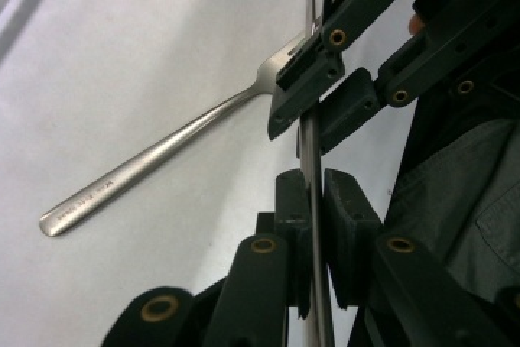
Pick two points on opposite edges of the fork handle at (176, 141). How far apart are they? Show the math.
Real size ≈ 12.9 cm
Opposite edges: (42, 231), (255, 89)
Apparent size = √((255 − 42)² + (231 − 89)²) = 256 px
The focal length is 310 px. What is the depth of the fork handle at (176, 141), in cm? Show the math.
Distance = focal length × real size / apparent size = 310 × 12.9 / 256 = 15.6 cm
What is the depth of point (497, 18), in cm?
9.5
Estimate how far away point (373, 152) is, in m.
0.191
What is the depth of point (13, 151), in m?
0.154
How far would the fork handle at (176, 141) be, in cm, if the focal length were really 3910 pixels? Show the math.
Distance = focal length × real size / apparent size = 3910 × 12.9 / 256 = 197.0 cm
